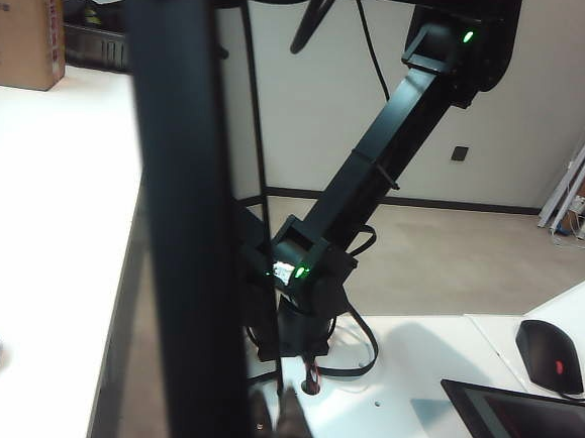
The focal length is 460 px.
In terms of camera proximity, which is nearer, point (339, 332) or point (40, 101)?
point (339, 332)

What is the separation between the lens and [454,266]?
6.975 feet

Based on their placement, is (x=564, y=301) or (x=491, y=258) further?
(x=491, y=258)

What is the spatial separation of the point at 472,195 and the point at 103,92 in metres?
2.177

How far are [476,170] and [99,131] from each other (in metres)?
2.198

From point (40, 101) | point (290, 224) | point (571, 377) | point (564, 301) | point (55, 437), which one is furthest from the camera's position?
point (40, 101)

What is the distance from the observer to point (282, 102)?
7.231 feet

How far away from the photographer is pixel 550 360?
20.54 inches

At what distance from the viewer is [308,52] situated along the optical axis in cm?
209.6

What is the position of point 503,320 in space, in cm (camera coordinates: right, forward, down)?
(28.7, 61.9, 13.8)

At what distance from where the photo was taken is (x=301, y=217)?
231.2 centimetres

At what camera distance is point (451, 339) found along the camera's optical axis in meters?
0.568

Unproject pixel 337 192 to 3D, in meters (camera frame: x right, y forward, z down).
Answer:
(0.043, 0.436, -0.026)

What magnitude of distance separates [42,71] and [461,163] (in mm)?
2133

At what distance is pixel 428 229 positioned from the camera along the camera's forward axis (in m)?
2.424

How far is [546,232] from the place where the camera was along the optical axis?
270.5 cm

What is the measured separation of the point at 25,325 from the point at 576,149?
9.576 feet

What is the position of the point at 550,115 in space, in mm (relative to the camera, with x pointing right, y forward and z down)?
(1397, 2472, -562)

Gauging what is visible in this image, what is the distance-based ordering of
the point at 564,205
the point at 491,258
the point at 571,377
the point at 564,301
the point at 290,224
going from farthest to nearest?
the point at 564,205 > the point at 491,258 > the point at 564,301 > the point at 571,377 > the point at 290,224

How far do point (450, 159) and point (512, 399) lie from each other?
2276mm

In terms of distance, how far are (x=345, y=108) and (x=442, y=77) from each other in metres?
1.902

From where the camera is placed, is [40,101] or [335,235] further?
[40,101]

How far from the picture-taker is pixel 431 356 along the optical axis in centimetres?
53.4
